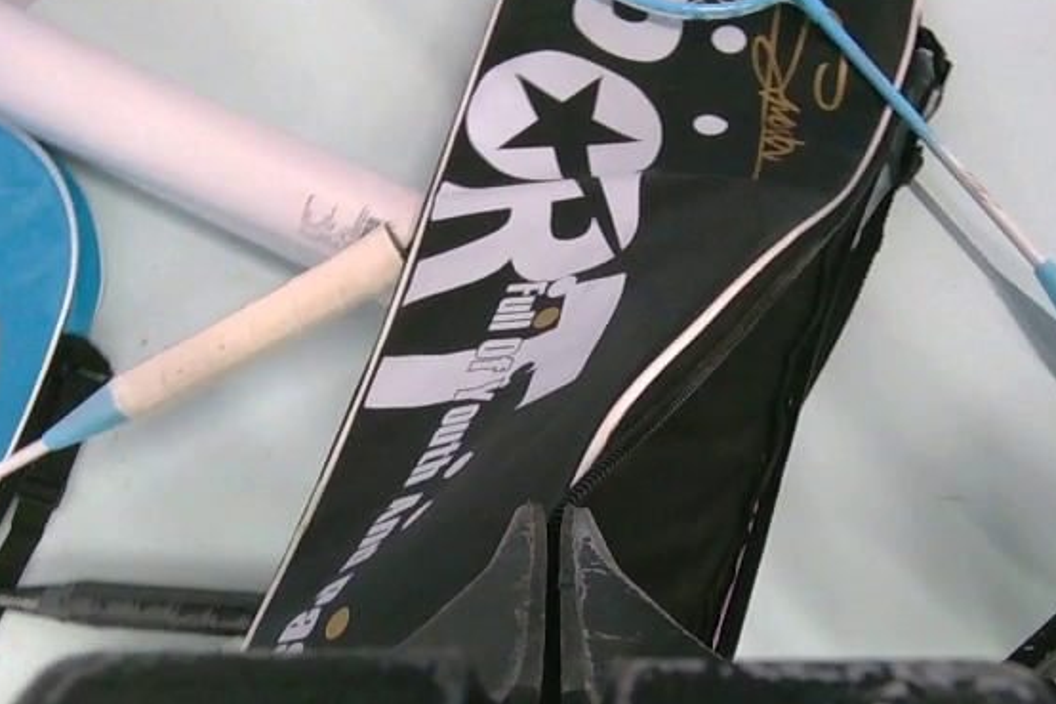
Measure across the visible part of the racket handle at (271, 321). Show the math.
Actual span ~ 16.1 cm
Edge pixels: (118, 408), (397, 251)
Span in pixels = sqrt((397 - 118)**2 + (408 - 251)**2) = 320 px
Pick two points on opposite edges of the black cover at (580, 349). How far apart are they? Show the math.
Actual span ~ 21.8 cm
Edge pixels: (405, 281), (790, 432)
Span in pixels = sqrt((790 - 405)**2 + (432 - 281)**2) = 414 px
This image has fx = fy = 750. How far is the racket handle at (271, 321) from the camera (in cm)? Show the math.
Depth = focal length * actual span / span in pixels = 750 * 16.1 / 320 = 37.7 cm
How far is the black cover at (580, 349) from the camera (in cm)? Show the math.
Depth = focal length * actual span / span in pixels = 750 * 21.8 / 414 = 39.5 cm
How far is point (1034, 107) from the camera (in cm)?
43.5
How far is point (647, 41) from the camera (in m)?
0.43
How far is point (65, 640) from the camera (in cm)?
41.9
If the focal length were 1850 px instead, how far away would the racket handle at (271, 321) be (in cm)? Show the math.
Depth = focal length * actual span / span in pixels = 1850 * 16.1 / 320 = 93.1 cm
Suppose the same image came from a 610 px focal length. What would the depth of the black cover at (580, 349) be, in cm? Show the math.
Depth = focal length * actual span / span in pixels = 610 * 21.8 / 414 = 32.1 cm
